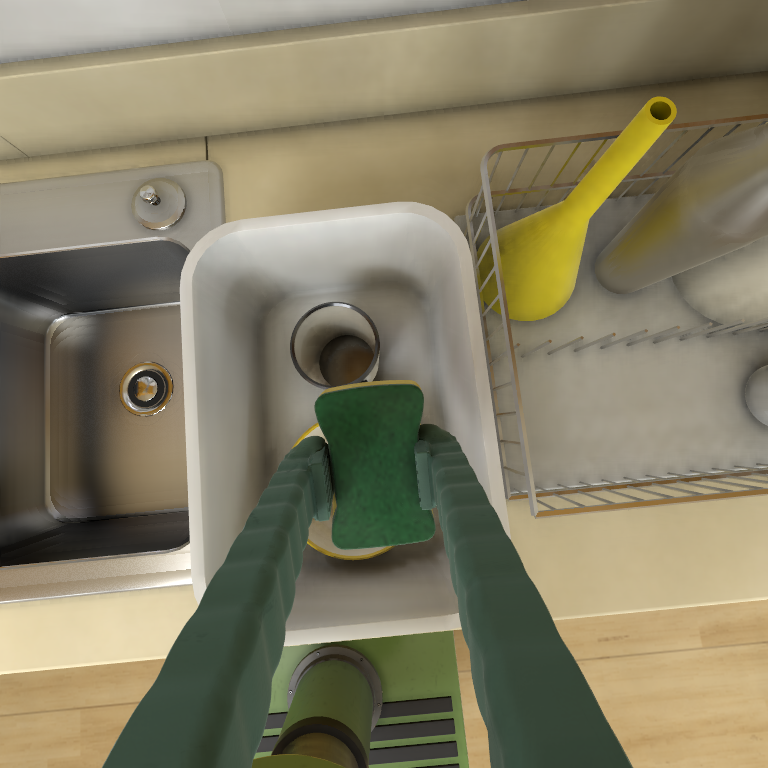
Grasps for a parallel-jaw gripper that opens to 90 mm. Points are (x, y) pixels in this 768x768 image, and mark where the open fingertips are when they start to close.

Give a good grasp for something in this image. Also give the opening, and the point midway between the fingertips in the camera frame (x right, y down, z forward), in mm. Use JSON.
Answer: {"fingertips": [[143, 212], [167, 188]], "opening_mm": 41, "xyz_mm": [-278, -223, 446]}

